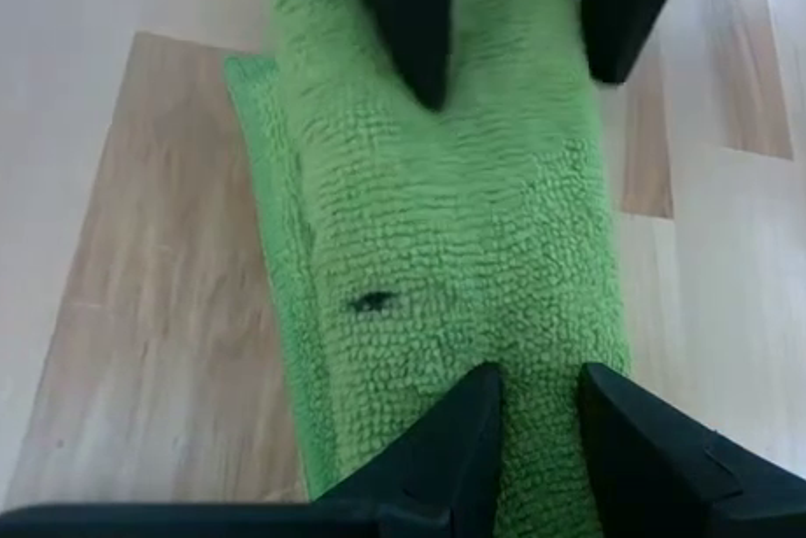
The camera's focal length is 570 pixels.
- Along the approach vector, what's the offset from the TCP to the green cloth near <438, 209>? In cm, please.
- 1.8 centimetres from the fingertips.
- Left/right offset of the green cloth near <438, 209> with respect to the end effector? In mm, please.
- Roughly 19 millimetres to the left.
